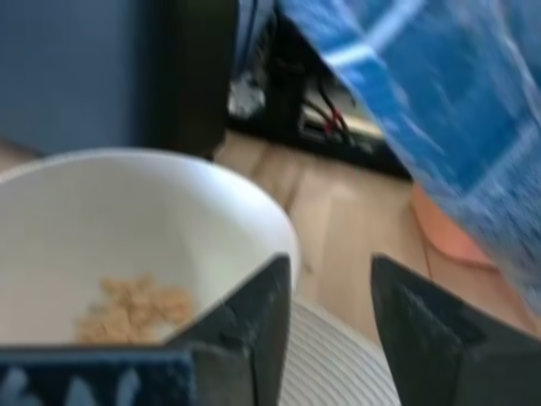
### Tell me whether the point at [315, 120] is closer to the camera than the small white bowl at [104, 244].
No.

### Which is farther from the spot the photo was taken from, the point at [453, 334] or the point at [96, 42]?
The point at [96, 42].

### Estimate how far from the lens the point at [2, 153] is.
32.0 cm.

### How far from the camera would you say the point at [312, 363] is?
20.4 cm.

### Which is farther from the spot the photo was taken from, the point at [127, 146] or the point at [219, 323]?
The point at [127, 146].

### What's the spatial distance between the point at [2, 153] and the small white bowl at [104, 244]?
20.6 cm.

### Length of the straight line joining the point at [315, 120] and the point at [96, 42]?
28.4 cm.

